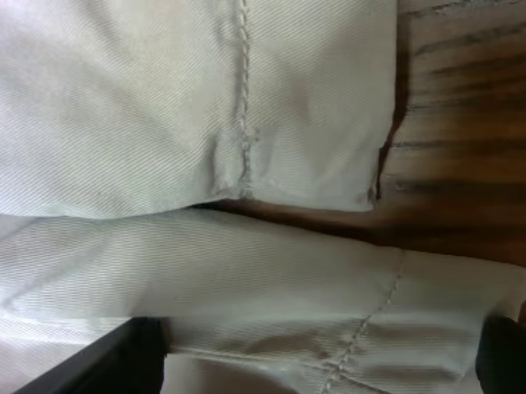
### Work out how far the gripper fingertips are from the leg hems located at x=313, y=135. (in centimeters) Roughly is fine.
4 cm.

